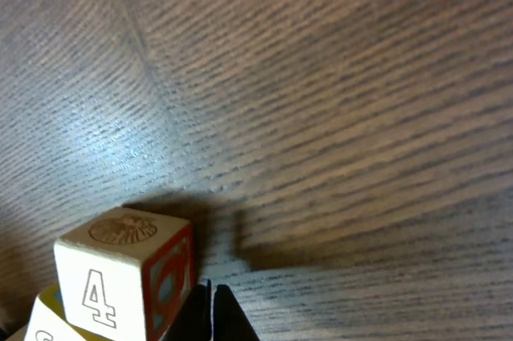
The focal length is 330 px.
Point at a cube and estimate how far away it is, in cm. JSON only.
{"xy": [124, 254], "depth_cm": 8.5}
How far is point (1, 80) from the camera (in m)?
0.12
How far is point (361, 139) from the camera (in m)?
0.08
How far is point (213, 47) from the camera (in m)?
0.09
